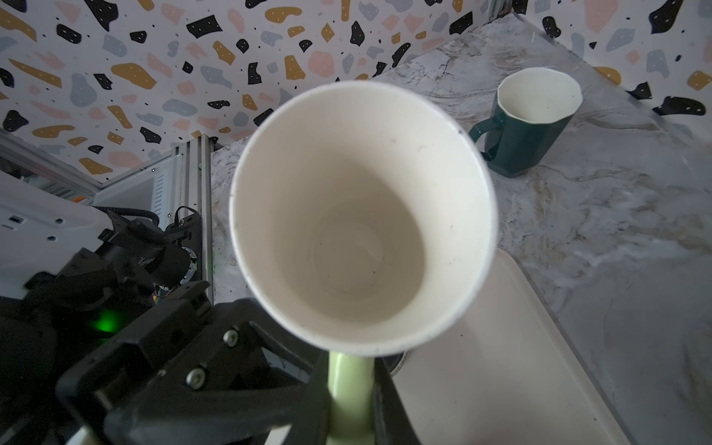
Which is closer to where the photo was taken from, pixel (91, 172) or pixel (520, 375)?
Pixel (520, 375).
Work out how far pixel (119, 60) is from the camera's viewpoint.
Approximately 44.8 centimeters.
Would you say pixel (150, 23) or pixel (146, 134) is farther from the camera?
Pixel (146, 134).
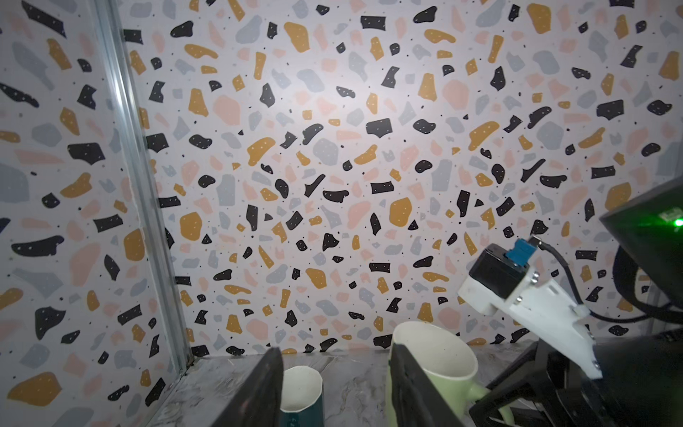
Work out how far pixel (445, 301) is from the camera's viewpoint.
Approximately 61.6 centimeters.
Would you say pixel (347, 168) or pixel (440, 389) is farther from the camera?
Pixel (347, 168).
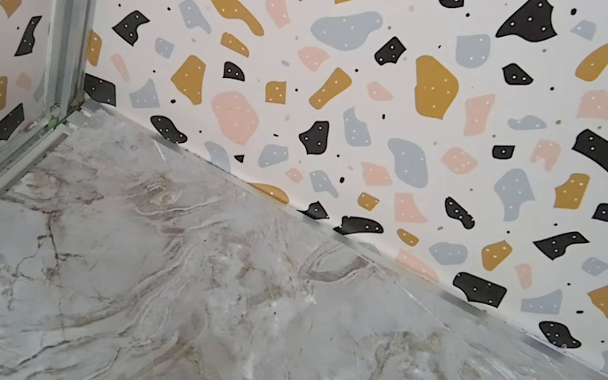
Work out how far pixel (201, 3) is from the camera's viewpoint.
Approximately 48.3 centimeters.
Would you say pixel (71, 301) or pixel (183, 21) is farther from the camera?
Pixel (183, 21).
